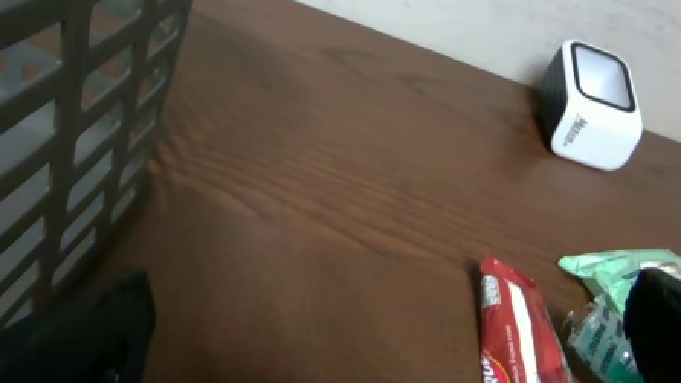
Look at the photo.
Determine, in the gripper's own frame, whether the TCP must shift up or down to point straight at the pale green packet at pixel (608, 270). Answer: down
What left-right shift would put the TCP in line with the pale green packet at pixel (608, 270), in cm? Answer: right by 16.2
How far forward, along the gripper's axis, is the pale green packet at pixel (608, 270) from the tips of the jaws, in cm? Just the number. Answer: 20.5
